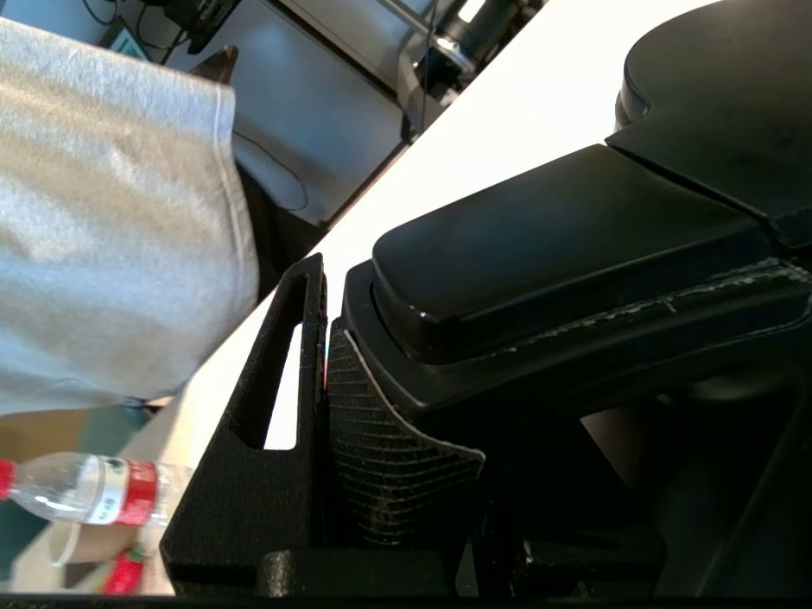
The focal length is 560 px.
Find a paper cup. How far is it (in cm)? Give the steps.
Location: (82, 542)
Edges: (48, 543), (132, 543)
Span in the image = 132 - 48 = 84 px
Physical span ≈ 9.4 cm
Distance = focal length · physical span / span in the image = 560 · 9.4 / 84 = 62.7 cm
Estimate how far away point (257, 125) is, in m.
1.76
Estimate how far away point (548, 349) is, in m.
0.06
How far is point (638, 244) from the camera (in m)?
0.07
